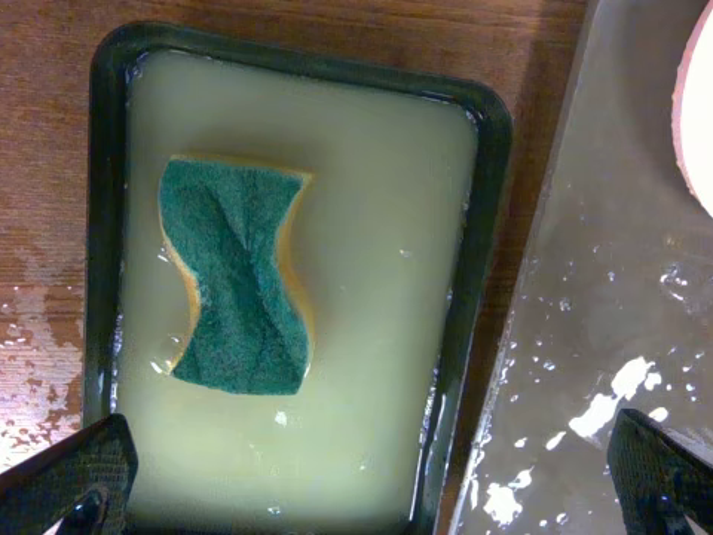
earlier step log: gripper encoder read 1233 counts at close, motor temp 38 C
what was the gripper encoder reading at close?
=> The gripper encoder read 1233 counts at close.
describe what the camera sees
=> A green and yellow sponge sits in a dark-rimmed tray of cloudy liquid on a wooden surface, next to a wet grey surface with part of a white round item at the edge.
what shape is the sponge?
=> Rectangular with curved-in sides, like an hourglass
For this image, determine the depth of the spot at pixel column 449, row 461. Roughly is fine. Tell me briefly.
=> Around 301 millimeters.
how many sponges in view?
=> One
